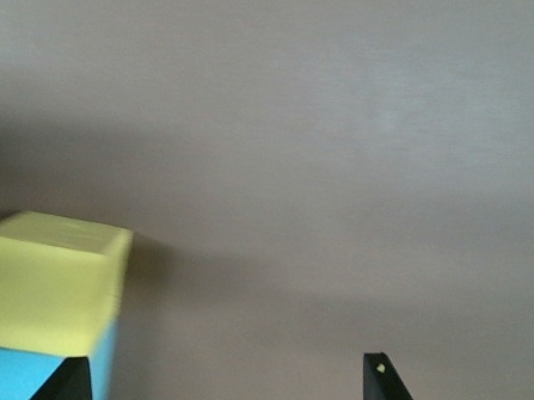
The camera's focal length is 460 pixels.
Which side would I find the yellow block at pixel (48,272) on relative to my fingers, left or right?
Pretty sure it's left.
Compute the depth of the light blue block at pixel (6,375) in camera coordinates.
It's 0.235 m away.
How far ahead of the fingertips is the yellow block at pixel (48,272), measured along the gripper's pointing direction?
The yellow block at pixel (48,272) is 0.067 m ahead.
Which side would I find the light blue block at pixel (6,375) on relative to my fingers, left or right?
From what I can see, left.
How far above or below the gripper's pointing line is the light blue block at pixel (6,375) in the wrist camera image?
You need 0.042 m down.
How much should the hand move up or down, in its own frame, to line up with the yellow block at pixel (48,272)?
Nudge it 0.012 m up.
